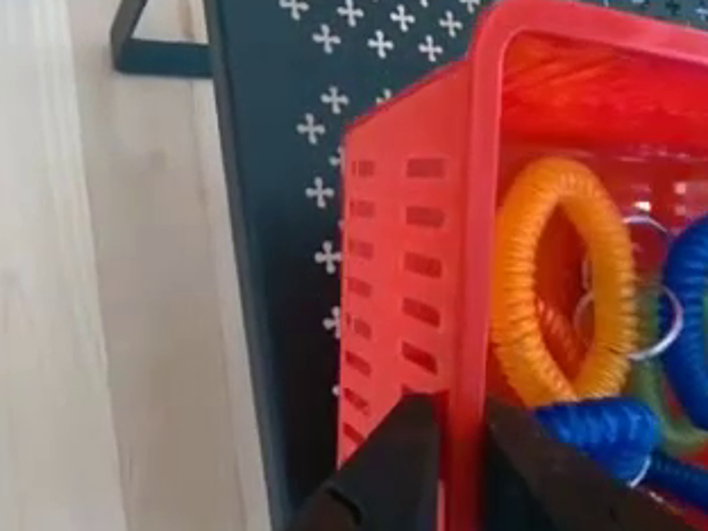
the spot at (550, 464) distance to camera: 8.0 centimetres
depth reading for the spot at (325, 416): 17.1 centimetres
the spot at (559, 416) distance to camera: 13.7 centimetres
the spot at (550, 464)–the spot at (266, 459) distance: 10.1 centimetres
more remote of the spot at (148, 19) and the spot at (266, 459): the spot at (148, 19)
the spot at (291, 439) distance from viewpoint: 16.8 centimetres
